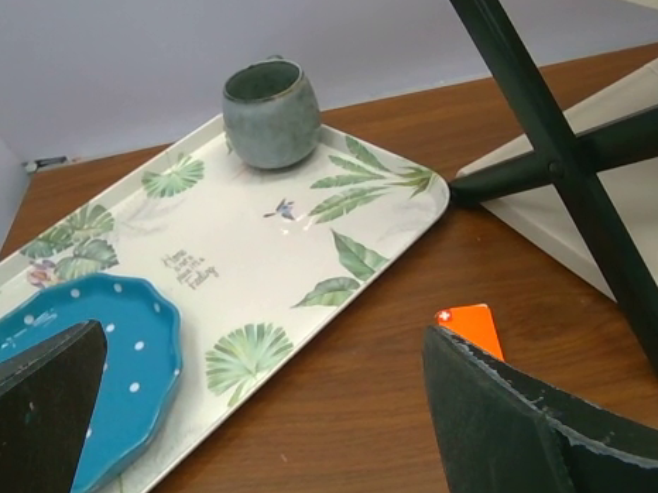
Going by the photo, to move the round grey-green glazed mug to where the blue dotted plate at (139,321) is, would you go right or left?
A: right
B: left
B: left
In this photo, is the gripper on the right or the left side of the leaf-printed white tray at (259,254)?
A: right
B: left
A: right
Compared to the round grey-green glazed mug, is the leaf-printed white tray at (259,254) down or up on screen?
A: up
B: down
B: down
